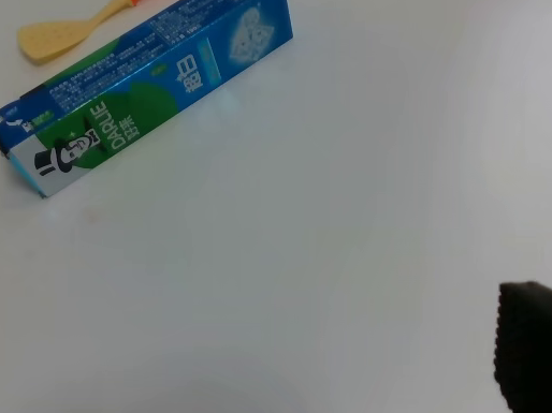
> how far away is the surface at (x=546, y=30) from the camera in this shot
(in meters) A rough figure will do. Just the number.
0.55
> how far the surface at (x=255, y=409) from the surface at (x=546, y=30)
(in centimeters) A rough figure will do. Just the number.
40
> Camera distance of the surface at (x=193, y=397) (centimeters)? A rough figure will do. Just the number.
38
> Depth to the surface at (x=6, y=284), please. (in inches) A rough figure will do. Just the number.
17
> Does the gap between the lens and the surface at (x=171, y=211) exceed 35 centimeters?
yes
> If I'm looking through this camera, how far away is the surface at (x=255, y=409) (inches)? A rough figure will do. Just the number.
15
